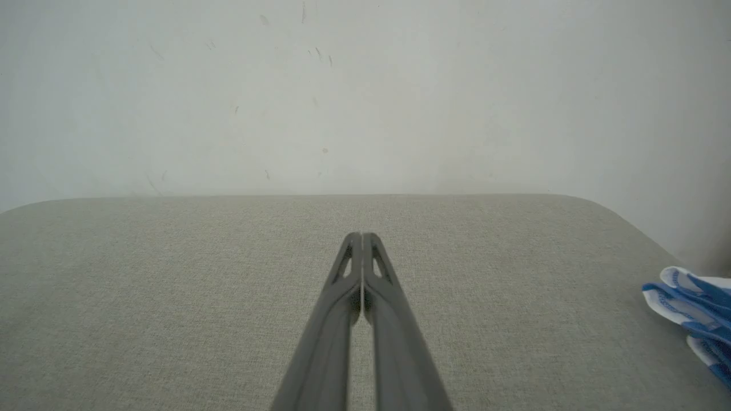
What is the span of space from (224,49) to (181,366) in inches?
18.79

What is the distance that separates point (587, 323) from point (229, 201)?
1.604 feet

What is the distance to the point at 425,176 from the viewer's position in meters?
0.56

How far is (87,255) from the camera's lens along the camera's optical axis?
1.140ft

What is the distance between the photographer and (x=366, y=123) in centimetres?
51.3

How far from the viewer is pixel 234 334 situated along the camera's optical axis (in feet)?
0.77

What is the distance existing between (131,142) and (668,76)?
1.00 meters

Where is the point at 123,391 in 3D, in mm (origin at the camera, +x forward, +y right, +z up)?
(194, -174, -117)

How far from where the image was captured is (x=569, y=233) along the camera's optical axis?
35.2 centimetres

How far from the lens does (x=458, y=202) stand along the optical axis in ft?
1.44

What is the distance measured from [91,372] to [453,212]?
0.42m

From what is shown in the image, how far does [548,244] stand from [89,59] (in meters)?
0.76

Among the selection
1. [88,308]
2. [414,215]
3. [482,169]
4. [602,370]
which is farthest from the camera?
[482,169]

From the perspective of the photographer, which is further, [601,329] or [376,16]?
[376,16]

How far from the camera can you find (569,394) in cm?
18.5

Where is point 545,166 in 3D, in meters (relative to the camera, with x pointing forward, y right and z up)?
(0.557, 0.358, 0.123)

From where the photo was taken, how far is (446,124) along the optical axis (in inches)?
20.35

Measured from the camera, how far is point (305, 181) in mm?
560

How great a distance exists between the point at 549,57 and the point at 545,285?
1.382 ft

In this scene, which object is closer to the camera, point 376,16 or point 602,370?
point 602,370

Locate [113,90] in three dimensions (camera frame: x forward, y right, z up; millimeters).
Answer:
(476, -444, 243)

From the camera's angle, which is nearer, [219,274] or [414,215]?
[219,274]

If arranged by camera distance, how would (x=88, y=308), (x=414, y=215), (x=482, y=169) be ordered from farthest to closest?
(x=482, y=169) > (x=414, y=215) > (x=88, y=308)
